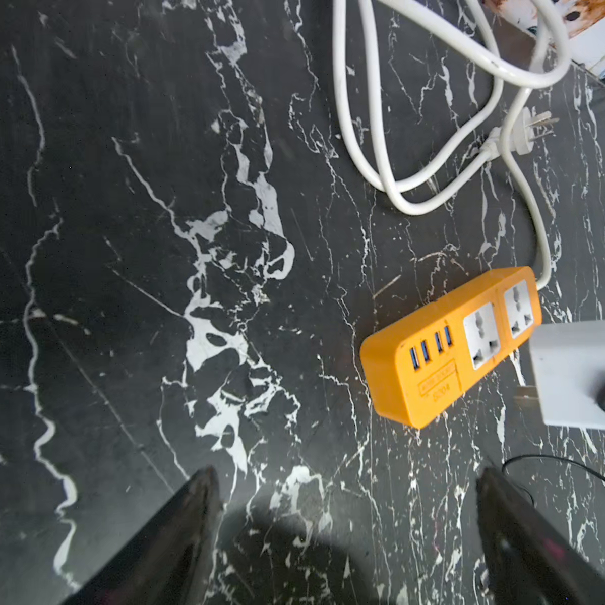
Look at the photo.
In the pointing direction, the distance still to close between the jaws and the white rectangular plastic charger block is 74 mm.
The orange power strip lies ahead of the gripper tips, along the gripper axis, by 97 mm.
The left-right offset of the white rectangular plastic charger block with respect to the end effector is 115 mm right.
